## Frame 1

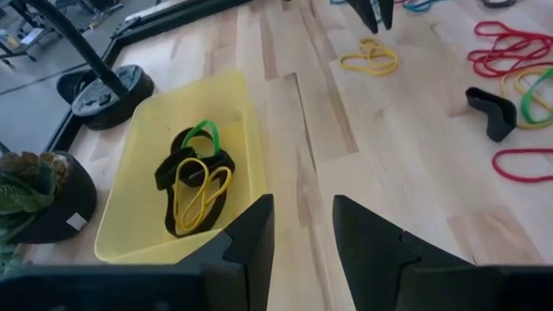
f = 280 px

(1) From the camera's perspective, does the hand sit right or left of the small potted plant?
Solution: Right
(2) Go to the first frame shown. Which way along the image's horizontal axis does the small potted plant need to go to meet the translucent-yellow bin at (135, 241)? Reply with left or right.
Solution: Right
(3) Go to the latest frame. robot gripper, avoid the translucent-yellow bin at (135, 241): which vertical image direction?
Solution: Up
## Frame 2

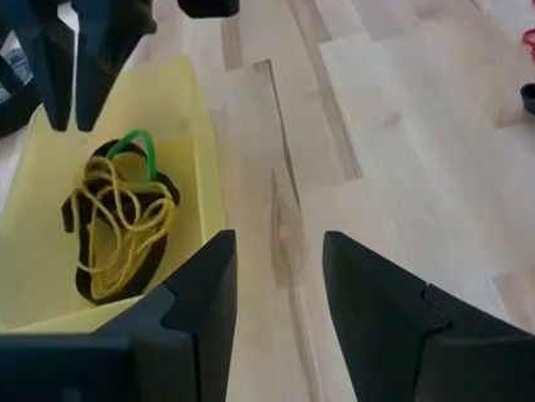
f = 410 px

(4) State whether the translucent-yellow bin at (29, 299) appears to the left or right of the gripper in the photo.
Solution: Left
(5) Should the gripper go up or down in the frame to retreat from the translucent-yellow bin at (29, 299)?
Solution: Up
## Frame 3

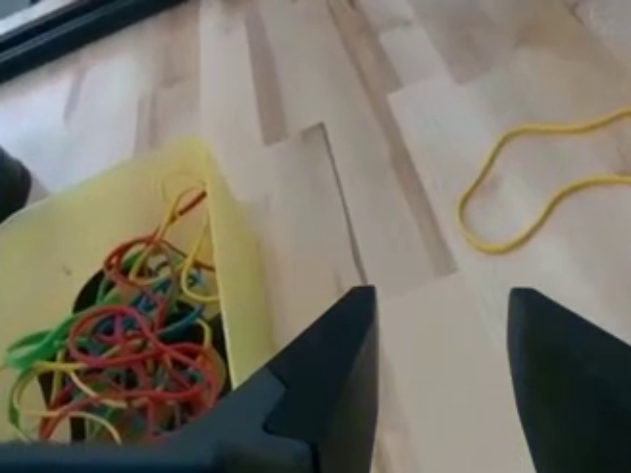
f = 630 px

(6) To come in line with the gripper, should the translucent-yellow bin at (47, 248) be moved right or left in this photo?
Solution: Right
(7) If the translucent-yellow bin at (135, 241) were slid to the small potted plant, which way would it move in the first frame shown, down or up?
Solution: Up
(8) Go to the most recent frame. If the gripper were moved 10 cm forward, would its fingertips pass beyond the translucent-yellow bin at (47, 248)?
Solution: No
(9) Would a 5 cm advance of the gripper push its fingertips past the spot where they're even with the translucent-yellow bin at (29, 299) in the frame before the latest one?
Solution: No
